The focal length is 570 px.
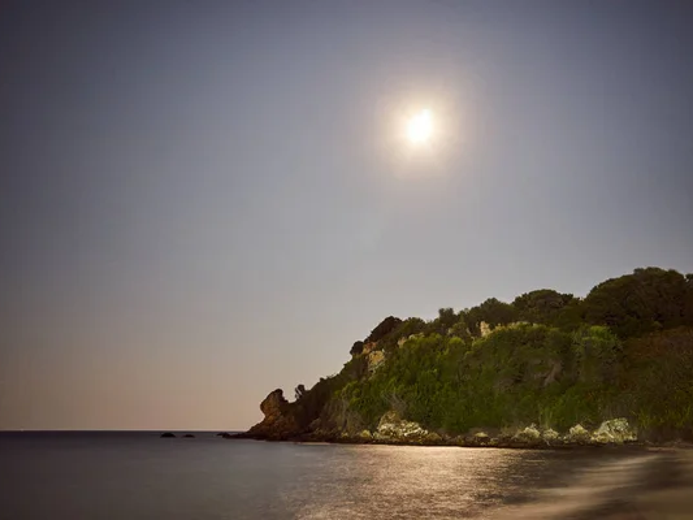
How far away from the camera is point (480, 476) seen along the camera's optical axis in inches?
1556

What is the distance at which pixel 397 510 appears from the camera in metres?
25.6

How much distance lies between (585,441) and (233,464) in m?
47.4

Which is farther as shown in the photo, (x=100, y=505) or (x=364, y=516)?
(x=100, y=505)

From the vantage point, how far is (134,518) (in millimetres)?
26703

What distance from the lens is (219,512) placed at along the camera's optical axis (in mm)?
27301

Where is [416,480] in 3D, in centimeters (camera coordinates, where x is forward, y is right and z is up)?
(3911, 483, -1510)

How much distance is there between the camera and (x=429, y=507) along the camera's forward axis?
26.0 m

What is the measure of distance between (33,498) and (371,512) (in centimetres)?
2282

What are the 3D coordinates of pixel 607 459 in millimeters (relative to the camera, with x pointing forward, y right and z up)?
(48141, 22220, -16942)

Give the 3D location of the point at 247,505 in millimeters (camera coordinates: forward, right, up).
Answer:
(29799, -5122, -12721)

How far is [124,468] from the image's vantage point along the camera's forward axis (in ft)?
196

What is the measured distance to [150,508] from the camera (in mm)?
29537

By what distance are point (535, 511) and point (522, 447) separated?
198ft

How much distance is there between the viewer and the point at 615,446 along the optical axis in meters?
65.7

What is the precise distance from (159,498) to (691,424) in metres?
54.8

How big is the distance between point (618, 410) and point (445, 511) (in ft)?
203

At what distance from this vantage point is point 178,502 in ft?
104

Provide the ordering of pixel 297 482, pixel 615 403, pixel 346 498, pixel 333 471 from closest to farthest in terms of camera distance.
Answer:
pixel 346 498 → pixel 297 482 → pixel 333 471 → pixel 615 403

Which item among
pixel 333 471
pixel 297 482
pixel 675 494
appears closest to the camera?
pixel 675 494

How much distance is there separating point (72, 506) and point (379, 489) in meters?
17.1

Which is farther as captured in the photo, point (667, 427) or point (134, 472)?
point (667, 427)

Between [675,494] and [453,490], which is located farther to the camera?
[453,490]
